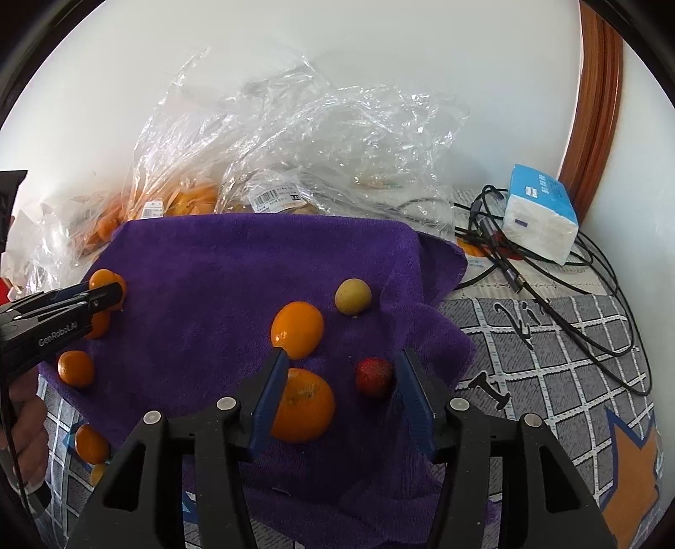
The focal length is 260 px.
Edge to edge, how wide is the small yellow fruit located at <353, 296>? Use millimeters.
Approx. 26 millimeters
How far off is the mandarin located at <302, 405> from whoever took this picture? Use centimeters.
Approx. 11.6 centimeters
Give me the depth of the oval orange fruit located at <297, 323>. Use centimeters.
Approx. 14.9 centimeters
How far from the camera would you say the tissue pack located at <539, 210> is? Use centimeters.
Approx. 20.3 centimeters
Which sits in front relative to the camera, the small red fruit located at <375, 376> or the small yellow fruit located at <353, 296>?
The small red fruit
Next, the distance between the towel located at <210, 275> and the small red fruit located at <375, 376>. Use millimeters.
Approx. 169 millimeters
